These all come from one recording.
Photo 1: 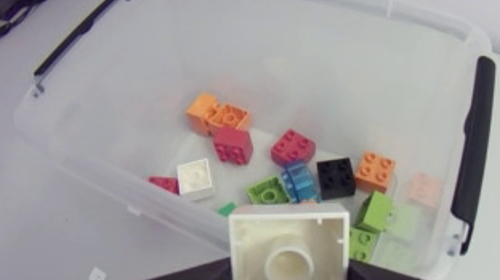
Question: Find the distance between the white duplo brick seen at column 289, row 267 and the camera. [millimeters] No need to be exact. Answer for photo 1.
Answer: 98 mm

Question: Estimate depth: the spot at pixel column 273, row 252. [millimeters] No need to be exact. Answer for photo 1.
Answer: 96 mm

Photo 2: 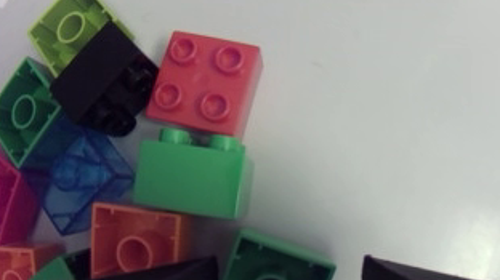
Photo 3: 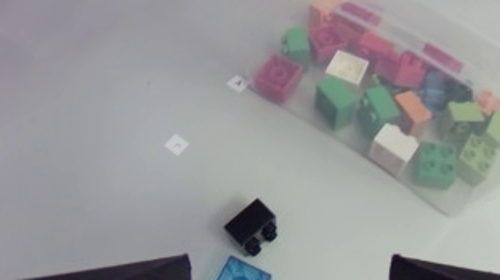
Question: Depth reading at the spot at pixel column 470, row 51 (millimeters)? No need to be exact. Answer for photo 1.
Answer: 191 mm

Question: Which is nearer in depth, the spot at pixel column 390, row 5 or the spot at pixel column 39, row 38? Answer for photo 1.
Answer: The spot at pixel column 390, row 5

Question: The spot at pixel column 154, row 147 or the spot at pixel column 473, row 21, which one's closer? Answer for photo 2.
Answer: The spot at pixel column 154, row 147

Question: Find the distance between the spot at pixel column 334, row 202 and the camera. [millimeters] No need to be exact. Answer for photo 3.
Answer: 277 mm

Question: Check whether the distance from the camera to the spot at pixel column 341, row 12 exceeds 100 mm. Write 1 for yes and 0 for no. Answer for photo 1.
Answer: 1

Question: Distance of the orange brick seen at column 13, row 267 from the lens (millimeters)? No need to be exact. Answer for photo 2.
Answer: 117 mm

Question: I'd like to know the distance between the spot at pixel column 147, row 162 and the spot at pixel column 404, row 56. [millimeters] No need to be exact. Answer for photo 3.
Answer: 226 mm

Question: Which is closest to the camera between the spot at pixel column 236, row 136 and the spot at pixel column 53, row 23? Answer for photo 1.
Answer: The spot at pixel column 236, row 136

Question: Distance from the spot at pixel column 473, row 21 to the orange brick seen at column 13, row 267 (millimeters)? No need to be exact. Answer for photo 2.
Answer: 217 mm

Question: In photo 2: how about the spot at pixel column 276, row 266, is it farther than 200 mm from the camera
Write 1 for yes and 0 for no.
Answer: 0

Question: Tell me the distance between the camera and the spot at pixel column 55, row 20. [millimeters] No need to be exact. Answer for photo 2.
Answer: 129 mm

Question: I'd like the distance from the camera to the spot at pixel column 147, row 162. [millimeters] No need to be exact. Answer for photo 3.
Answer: 310 mm

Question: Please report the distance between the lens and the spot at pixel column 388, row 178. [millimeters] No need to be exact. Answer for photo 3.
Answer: 283 mm

